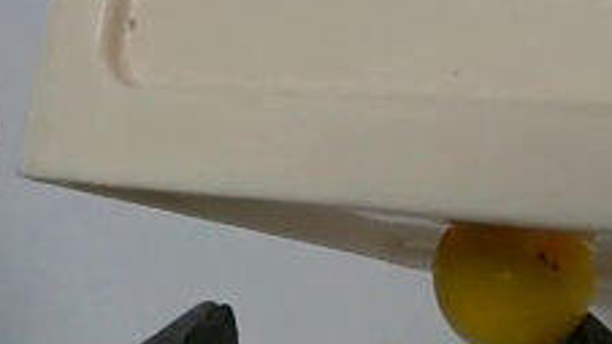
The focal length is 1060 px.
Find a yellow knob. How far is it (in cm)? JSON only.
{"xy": [510, 285], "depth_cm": 12.2}
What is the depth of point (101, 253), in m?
0.42
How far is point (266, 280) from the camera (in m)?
0.38
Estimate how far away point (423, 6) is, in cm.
9.1
